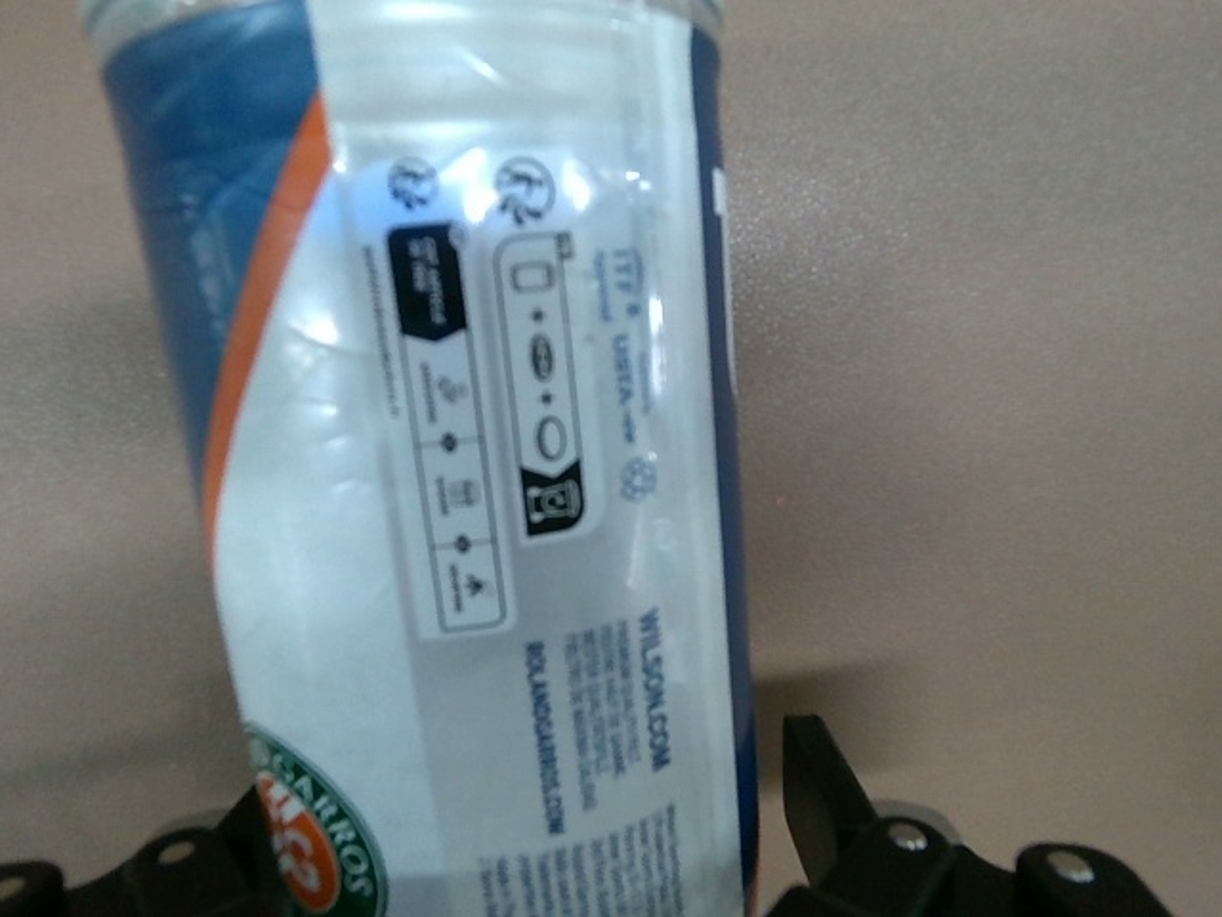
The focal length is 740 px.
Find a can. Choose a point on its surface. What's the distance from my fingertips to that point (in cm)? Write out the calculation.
Where the fingertips would meet: at (566, 730), depth ≈ 16.4 cm
Can: at (434, 220), depth ≈ 7.7 cm
Forward = object depth − fingertip depth = 7.7 − 16.4 = -8.7 cm
Right of the fingertips ≈ -0.8 cm
Down from the fingertips ≈ -8.5 cm
Total distance = √(forward² + right² + down²) = √((-8.7)² + (-0.8)² + (-8.5)²) = 12.2 cm
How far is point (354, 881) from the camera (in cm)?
9.2
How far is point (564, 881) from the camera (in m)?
0.093
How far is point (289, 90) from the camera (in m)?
0.074
